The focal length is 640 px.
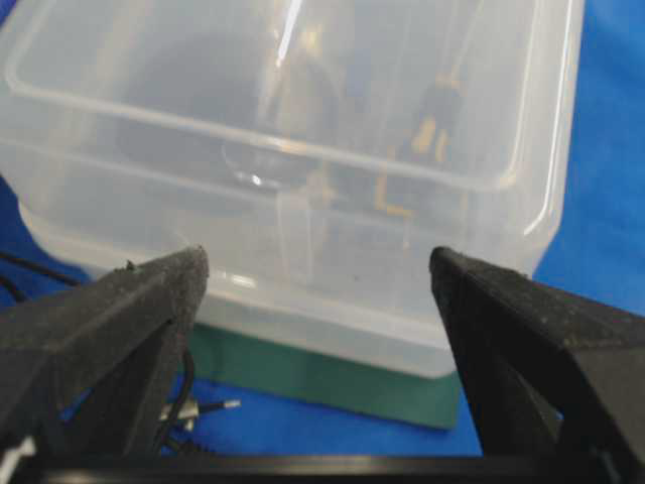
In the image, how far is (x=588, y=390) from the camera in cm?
8.7

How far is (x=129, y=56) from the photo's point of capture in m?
0.279

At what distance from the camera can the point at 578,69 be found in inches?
14.84

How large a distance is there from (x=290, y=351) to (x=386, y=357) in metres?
0.047

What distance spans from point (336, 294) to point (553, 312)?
122 mm

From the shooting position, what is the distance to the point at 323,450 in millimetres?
273

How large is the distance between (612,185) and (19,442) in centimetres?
32.7

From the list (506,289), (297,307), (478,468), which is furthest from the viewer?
(297,307)

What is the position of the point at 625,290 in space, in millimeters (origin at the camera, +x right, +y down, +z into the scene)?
(153, 26, 311)

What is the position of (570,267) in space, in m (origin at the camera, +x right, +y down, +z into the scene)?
(0.129, 0.015, 0.317)

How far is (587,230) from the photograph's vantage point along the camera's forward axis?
327 millimetres

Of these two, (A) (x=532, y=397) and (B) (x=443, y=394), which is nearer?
(A) (x=532, y=397)

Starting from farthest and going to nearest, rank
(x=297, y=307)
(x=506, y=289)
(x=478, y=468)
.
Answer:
(x=297, y=307) → (x=506, y=289) → (x=478, y=468)

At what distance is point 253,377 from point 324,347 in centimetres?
3.5

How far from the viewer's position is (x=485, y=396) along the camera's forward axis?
5.13 inches

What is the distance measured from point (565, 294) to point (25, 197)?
18.6 cm

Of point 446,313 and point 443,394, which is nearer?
point 446,313

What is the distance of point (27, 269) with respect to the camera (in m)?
0.308

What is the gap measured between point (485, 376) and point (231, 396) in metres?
0.172

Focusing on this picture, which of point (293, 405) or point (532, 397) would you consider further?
point (293, 405)

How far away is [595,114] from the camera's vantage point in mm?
361

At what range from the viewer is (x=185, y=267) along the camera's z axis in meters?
0.147

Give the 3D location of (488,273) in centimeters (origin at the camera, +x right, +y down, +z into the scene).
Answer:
(3.7, 0.8, 13.5)
